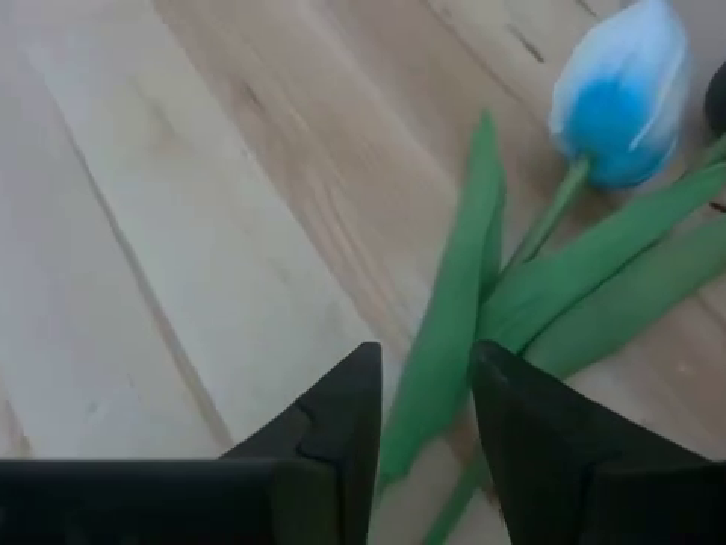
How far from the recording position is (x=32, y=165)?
152 millimetres

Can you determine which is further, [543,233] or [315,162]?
[315,162]

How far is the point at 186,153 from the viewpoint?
0.151m

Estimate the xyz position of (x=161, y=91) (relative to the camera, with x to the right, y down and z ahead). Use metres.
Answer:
(-0.065, -0.058, 0.159)

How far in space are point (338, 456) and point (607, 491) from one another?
3.1cm

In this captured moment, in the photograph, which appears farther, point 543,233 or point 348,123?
point 348,123

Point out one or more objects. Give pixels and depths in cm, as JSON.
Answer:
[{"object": "blue tulip", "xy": [619, 88], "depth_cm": 11.2}]

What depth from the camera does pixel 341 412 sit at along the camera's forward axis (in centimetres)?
7.1

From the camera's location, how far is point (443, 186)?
14.3 cm

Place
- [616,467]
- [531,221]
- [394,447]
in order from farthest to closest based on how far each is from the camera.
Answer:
[531,221] → [394,447] → [616,467]

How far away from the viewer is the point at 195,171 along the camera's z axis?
148 millimetres

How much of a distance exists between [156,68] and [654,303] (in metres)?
0.165

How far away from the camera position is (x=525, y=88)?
153 mm

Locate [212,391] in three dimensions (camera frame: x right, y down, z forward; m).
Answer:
(-0.039, 0.030, 0.127)

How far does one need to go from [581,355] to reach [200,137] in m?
0.126

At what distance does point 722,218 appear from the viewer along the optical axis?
12.7cm

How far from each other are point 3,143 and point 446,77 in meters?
0.140

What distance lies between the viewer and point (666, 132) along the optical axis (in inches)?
4.48
